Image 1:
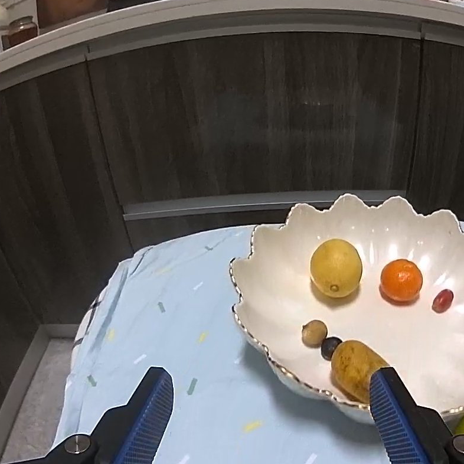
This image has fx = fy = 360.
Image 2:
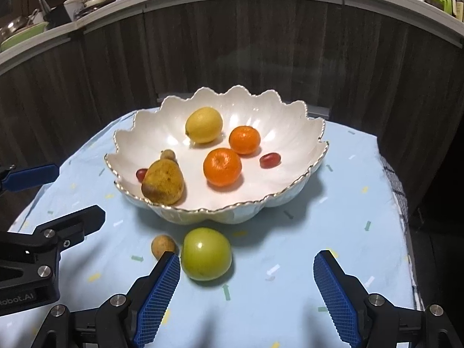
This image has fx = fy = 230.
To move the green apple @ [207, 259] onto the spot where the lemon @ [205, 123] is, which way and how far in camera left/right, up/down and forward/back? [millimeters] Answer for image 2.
left: 28 millimeters, up: 156 millimeters, forward: 141 millimeters

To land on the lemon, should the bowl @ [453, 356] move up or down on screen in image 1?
up

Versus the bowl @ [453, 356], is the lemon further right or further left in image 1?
left

